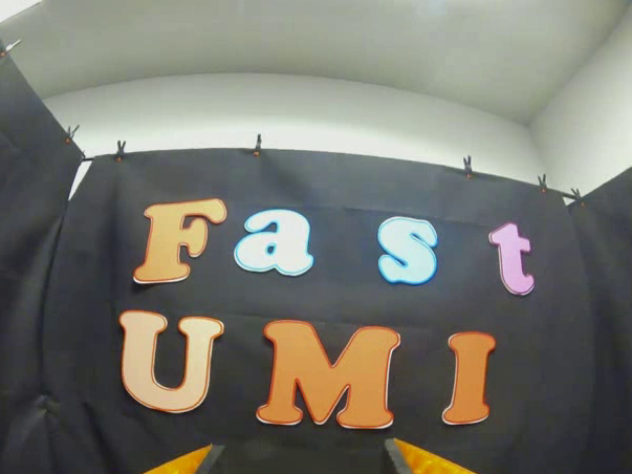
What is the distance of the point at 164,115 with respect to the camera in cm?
209.2

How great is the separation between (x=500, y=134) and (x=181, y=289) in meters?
2.870

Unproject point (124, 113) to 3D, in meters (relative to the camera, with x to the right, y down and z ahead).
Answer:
(-1.371, -1.117, 2.055)

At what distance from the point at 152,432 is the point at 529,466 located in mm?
1151

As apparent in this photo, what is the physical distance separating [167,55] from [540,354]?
10.005ft

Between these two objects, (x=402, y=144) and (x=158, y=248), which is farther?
(x=402, y=144)

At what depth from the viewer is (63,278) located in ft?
2.922

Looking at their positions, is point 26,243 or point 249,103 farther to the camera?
point 249,103

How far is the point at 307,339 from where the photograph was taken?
0.829m

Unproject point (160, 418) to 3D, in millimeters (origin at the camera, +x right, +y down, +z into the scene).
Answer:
(-421, 544, 707)

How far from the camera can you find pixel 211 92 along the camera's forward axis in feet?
7.291

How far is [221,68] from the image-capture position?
2323 mm

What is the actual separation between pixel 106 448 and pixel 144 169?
113.0 cm

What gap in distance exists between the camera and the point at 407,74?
2388mm

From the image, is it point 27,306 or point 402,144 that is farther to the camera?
point 402,144

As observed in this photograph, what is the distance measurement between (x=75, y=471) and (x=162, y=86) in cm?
274.0

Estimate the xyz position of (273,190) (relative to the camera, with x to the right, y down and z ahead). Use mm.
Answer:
(-140, -179, 1101)

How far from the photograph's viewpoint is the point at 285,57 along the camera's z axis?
7.462 feet

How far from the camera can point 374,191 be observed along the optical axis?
1115mm

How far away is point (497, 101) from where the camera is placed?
245.6 cm

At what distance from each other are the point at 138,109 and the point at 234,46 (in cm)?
89.2
